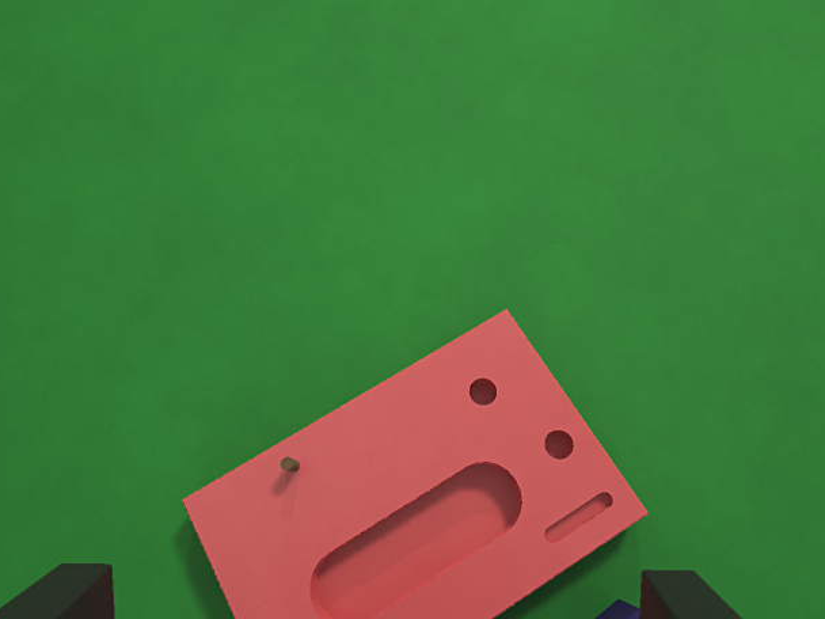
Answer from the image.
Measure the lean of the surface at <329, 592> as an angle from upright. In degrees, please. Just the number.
90
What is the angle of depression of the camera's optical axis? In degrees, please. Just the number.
70
